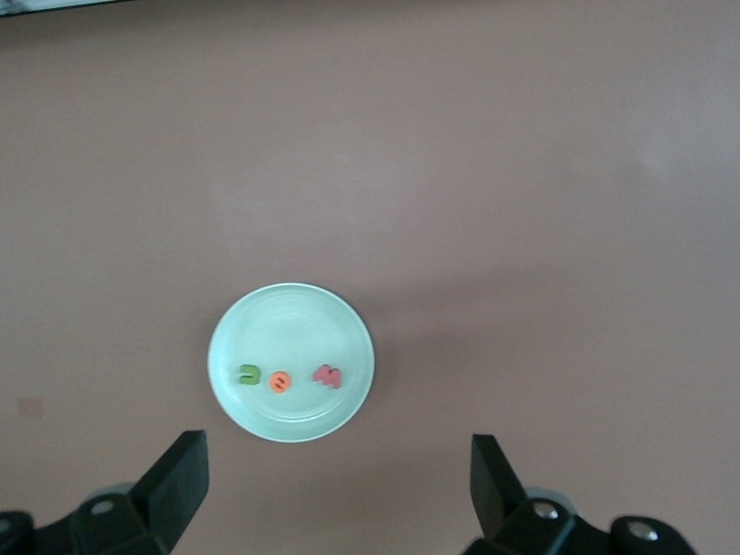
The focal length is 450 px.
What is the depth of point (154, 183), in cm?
54.0
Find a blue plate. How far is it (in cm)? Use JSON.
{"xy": [291, 328], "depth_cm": 55.9}
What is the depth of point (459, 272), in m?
0.57
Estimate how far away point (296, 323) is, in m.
0.56
